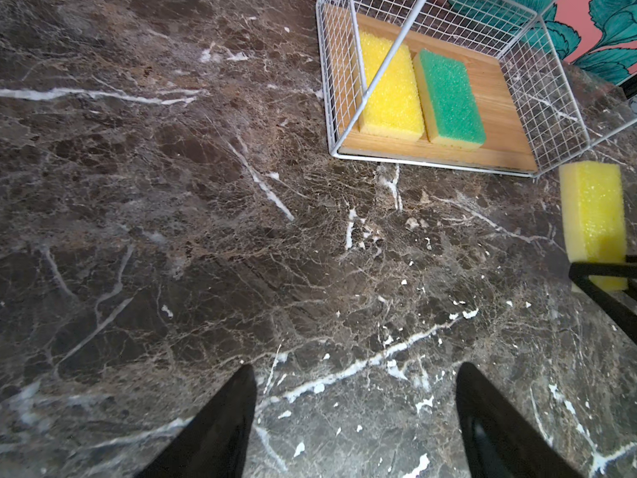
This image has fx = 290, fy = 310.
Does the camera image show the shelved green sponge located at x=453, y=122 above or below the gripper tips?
above

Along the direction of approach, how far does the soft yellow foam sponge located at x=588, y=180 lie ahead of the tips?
about 18.3 cm

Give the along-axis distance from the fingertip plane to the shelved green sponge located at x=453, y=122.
about 27.6 cm

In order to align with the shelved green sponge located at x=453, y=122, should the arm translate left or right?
right

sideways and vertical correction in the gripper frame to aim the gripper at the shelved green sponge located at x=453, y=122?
right 11.9 cm, up 2.9 cm

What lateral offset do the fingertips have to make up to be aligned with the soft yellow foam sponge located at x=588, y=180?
right 21.9 cm

